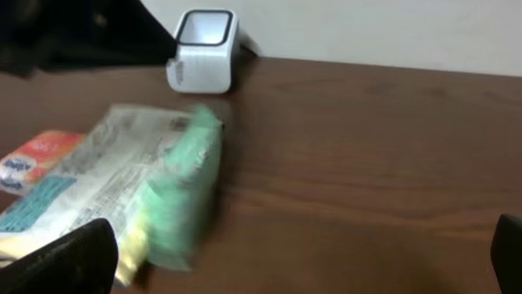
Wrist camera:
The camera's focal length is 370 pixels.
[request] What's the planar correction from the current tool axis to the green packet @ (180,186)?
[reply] You'd move 9.7 cm left and 10.2 cm down.
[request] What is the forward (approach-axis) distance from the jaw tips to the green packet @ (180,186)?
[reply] 17.4 cm ahead.
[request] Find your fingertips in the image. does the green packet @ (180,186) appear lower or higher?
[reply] The green packet @ (180,186) is higher in the image.
